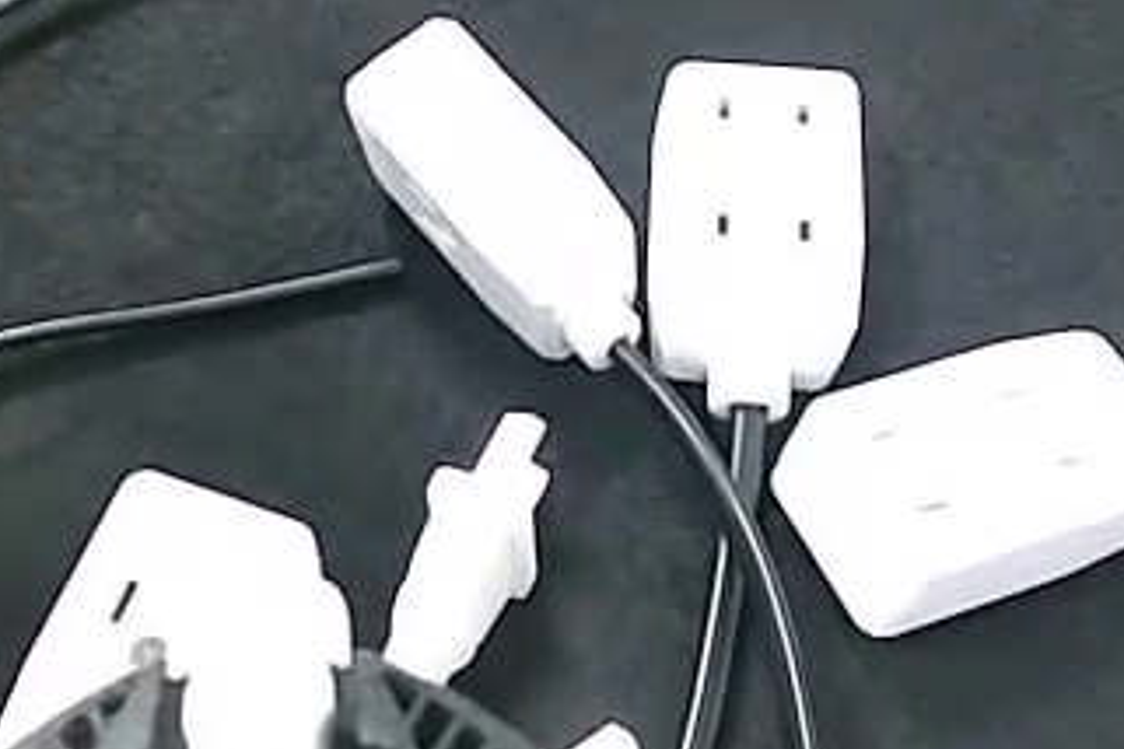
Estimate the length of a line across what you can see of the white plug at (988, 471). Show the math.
Physical size ≈ 3.2 cm
Endpoints: (948, 359), (1030, 586)
Size in the image = √((1030 - 948)² + (586 - 359)²) = 241 px
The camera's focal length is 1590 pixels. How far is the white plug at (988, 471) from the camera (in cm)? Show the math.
Distance from the camera = focal length · physical size / size in the image = 1590 · 3.2 / 241 = 21.1 cm
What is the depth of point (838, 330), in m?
0.23
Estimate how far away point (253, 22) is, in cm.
27.6
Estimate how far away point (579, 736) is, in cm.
21.3
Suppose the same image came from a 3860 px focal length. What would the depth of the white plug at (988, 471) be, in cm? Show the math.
Distance from the camera = focal length · physical size / size in the image = 3860 · 3.2 / 241 = 51.3 cm
